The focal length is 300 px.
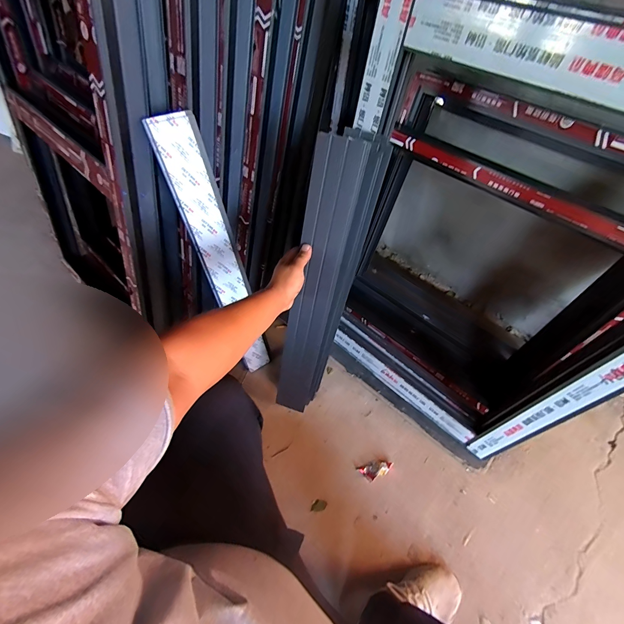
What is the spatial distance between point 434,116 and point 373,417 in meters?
0.892

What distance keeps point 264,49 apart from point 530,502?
1301mm

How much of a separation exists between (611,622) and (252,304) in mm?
1110

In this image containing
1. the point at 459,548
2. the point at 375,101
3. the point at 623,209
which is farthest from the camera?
the point at 459,548

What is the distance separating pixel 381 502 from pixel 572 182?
0.931 m

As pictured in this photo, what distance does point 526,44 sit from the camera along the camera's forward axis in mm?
404

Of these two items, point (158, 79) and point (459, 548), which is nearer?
point (158, 79)

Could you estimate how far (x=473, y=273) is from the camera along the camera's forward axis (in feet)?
3.502

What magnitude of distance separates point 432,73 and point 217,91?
49.7 centimetres

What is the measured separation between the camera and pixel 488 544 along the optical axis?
79.5 cm

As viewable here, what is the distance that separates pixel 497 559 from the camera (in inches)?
30.63

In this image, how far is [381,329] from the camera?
1075mm

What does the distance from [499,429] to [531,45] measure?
30.77 inches

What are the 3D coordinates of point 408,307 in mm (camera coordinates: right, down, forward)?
(359, -17, 1115)

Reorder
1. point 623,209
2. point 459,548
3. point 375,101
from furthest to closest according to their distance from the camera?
point 459,548
point 623,209
point 375,101

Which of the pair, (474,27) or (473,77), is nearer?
(474,27)

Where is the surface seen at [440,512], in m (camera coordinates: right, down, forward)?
(0.354, 0.553, 0.828)

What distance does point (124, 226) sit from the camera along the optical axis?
69.9cm

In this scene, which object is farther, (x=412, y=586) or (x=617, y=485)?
(x=617, y=485)

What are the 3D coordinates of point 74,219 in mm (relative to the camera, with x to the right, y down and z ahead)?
(-1023, -398, 1294)

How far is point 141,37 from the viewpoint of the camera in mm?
529

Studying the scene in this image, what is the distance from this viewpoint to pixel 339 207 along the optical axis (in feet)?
1.869

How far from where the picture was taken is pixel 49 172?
3.653 ft
